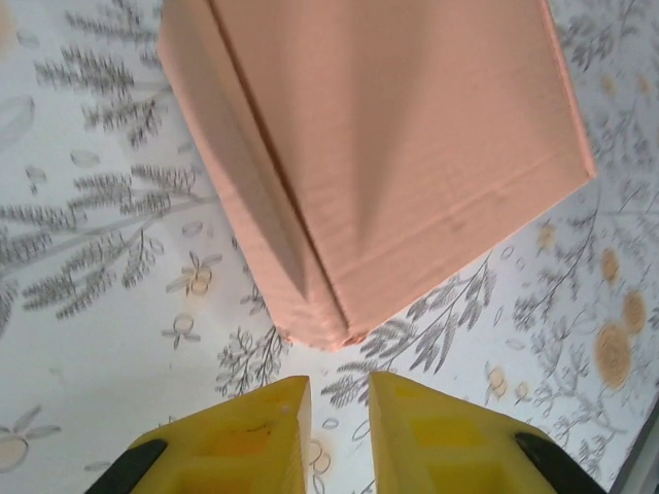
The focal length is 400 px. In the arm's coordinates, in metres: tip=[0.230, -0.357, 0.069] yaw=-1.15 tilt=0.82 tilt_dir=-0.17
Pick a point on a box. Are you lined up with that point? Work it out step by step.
Box: pixel (381, 138)
Going straight down, the gripper lands at: (264, 374)
Gap right in the picture ≈ 0.016 m
Gap up in the picture ≈ 0.071 m
Picture right, in the arm's axes = (cos(yaw), sin(yaw)) = (cos(-1.15), sin(-1.15)) = (0.408, -0.913)
Picture up, in the arm's axes = (-sin(yaw), cos(yaw)) = (0.913, 0.408)
Move = gap right · picture right + gap up · picture up = 0.016 · (0.408, -0.913) + 0.071 · (0.913, 0.408) = (0.071, 0.014) m
Target = tip + move = (0.230, -0.357) + (0.071, 0.014) = (0.301, -0.343) m
Length of the move = √(0.071² + 0.014²) = 0.072 m
Lined up (within 0.02 m)? 0.072 ≥ 0.02, so no
